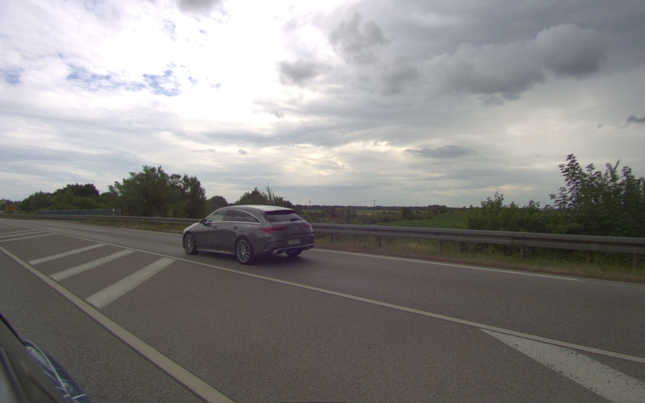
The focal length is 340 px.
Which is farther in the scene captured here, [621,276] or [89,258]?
[89,258]

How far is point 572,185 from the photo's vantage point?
374 inches

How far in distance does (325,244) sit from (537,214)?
638 centimetres

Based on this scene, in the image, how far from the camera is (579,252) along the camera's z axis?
341 inches

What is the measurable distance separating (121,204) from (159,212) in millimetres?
4542

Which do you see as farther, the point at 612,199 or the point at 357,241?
the point at 612,199

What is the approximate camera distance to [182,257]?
9.58 m

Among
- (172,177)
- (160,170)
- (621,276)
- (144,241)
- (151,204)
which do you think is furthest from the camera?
(172,177)

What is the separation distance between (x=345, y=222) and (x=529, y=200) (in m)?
5.79

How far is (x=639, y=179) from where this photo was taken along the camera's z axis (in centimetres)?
814

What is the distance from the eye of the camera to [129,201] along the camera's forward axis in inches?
1105

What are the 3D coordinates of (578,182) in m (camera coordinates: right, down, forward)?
(7.29, -0.49, 9.34)

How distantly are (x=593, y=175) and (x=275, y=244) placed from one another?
8.24m

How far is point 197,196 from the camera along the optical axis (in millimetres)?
32649

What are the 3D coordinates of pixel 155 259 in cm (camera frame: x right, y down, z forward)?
(-453, 159, 935)

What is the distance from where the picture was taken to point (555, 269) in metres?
6.83

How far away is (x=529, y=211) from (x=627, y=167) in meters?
2.33

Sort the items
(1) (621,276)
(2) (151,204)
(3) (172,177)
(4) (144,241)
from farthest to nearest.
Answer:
1. (3) (172,177)
2. (2) (151,204)
3. (4) (144,241)
4. (1) (621,276)

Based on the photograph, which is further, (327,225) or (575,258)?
(575,258)

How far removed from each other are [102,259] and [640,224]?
14.6m

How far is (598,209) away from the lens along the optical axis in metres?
8.79

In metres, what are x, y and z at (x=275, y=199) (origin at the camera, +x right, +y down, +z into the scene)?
(-2.52, -0.03, 19.98)

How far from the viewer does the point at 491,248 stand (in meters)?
8.41
